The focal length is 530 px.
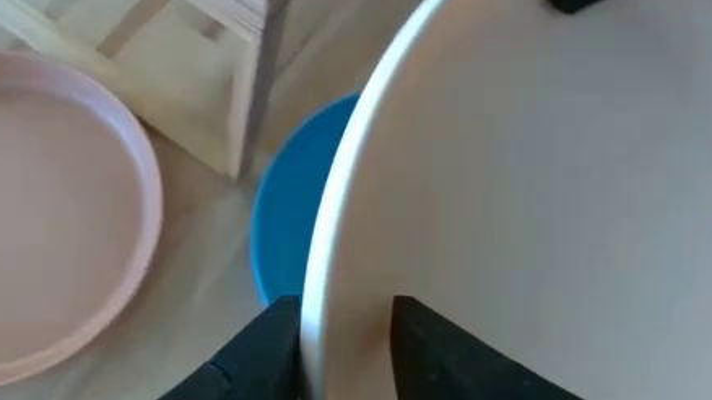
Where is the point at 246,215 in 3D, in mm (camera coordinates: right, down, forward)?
(-66, 9, 312)

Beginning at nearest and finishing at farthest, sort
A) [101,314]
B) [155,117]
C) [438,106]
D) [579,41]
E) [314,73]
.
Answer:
[438,106] → [579,41] → [101,314] → [155,117] → [314,73]

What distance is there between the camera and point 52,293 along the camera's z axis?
0.266 metres

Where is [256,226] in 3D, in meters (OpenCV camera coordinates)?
(-0.054, 0.014, 0.278)

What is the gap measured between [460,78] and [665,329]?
105 mm

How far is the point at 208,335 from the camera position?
0.922 ft

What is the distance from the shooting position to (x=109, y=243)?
28.4 cm

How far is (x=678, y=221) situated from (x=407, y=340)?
11.5cm

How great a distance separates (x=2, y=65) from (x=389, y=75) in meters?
0.292

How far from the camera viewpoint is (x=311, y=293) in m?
0.088

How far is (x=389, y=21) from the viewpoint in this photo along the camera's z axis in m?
0.392

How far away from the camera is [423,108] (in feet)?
0.380

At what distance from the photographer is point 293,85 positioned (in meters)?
0.352

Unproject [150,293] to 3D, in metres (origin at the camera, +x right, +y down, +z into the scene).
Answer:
(-0.114, 0.052, 0.280)

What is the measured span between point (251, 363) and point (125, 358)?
0.757ft

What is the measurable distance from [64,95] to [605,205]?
0.297 meters

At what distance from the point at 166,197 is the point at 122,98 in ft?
0.224

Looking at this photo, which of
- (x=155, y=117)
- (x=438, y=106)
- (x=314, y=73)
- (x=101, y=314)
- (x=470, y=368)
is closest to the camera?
(x=470, y=368)

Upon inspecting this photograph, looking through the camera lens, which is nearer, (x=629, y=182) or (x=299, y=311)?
(x=299, y=311)

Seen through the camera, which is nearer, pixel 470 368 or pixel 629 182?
pixel 470 368

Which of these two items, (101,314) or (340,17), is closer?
(101,314)

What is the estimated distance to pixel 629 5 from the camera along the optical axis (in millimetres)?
148

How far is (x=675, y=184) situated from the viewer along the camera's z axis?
165mm
